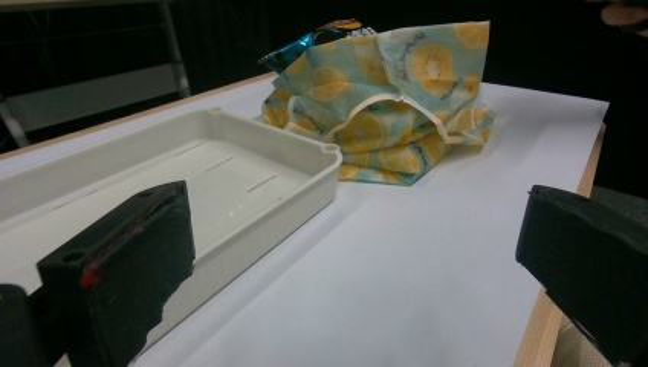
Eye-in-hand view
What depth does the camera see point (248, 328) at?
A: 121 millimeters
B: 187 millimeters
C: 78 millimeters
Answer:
B
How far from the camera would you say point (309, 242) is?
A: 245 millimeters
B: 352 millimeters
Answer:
A
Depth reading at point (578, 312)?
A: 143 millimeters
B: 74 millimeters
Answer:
B
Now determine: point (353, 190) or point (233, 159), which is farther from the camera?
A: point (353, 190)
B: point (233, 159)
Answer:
B
